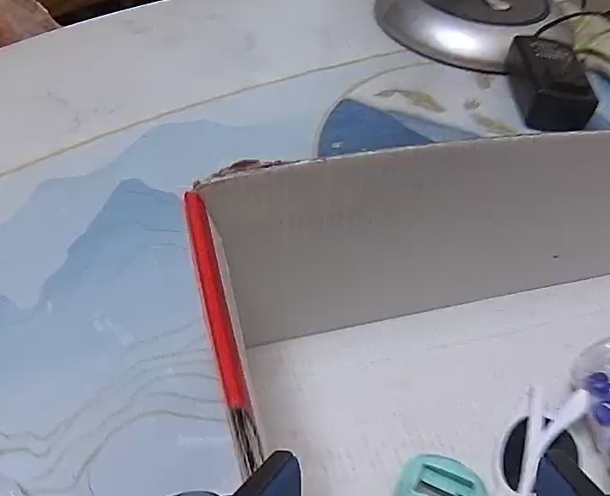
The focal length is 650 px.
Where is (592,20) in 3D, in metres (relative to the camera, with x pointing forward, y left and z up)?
(0.575, -0.277, 0.236)

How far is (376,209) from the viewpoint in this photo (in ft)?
0.892

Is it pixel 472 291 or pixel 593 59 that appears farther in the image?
pixel 593 59

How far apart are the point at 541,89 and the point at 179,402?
31.5 centimetres

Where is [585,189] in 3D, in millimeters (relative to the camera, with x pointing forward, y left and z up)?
(295, -136, 31)

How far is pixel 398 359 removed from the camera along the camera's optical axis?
1.033 feet

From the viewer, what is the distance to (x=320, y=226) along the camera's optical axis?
0.270 metres

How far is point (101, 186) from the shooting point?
0.400 meters

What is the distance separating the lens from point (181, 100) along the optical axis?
1.509ft

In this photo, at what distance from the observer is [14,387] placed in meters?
0.303

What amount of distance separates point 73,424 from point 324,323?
5.28 inches

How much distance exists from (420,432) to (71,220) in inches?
9.44

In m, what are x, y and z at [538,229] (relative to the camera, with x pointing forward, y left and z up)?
(0.309, -0.116, 0.010)

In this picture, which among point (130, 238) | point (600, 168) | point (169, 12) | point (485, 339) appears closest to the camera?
point (600, 168)

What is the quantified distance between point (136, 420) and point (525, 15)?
444 millimetres

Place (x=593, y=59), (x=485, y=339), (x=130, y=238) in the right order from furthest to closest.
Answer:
(x=593, y=59)
(x=130, y=238)
(x=485, y=339)

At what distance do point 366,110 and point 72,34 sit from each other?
27.8 centimetres

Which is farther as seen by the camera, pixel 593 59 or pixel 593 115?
pixel 593 59

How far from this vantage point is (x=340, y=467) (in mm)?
276

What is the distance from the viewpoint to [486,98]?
476 mm

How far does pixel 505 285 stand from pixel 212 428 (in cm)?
16.9

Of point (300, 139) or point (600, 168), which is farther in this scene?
point (300, 139)

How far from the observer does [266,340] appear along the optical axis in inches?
12.47
